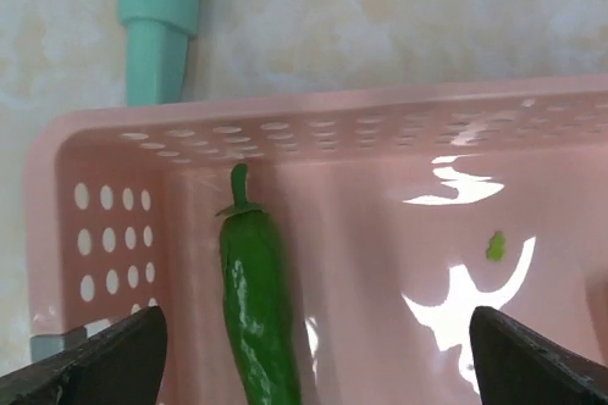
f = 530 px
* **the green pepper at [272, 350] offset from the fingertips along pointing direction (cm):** 2
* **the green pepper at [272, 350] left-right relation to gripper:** left
